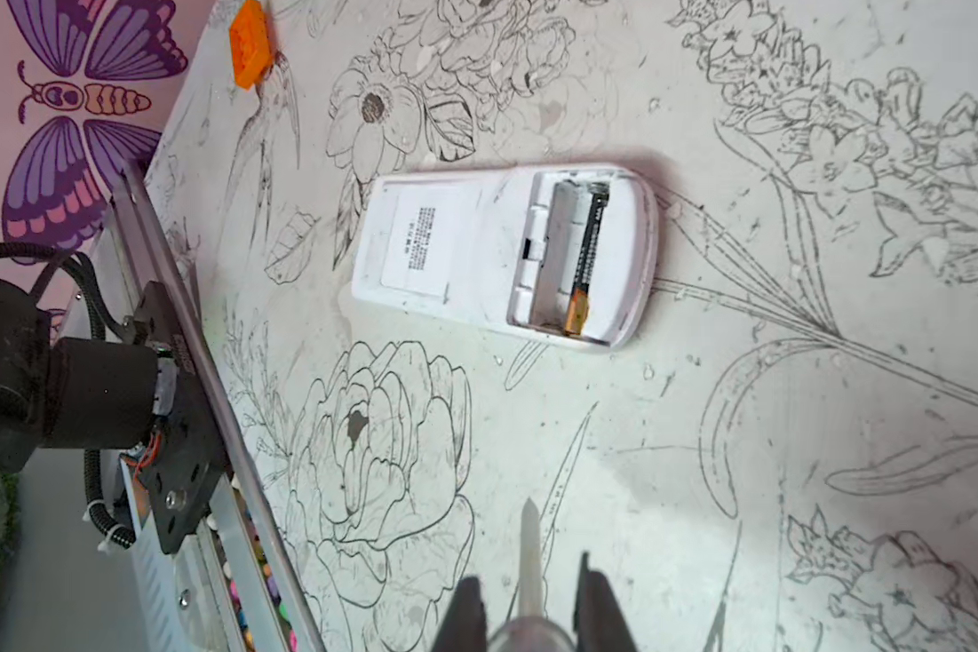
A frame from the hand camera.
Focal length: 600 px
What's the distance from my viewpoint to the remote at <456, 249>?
Its depth is about 8.9 inches.

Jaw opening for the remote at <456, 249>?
Probably around 2.1 inches.

